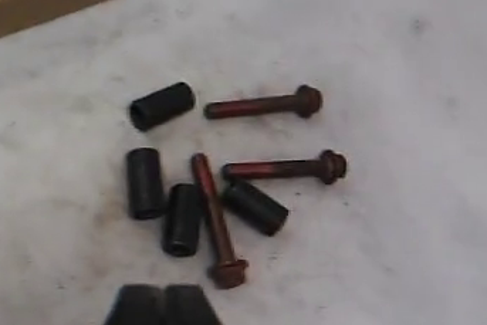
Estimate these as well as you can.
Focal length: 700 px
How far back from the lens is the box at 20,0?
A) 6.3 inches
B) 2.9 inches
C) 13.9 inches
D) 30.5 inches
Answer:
C)
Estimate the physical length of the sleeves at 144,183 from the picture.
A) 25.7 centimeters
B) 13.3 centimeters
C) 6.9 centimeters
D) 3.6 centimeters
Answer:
D)
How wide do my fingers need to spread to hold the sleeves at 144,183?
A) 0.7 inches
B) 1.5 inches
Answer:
A)
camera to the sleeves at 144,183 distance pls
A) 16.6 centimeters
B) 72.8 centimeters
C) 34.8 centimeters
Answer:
C)
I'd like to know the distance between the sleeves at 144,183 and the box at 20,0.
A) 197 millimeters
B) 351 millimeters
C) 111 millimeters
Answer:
C)
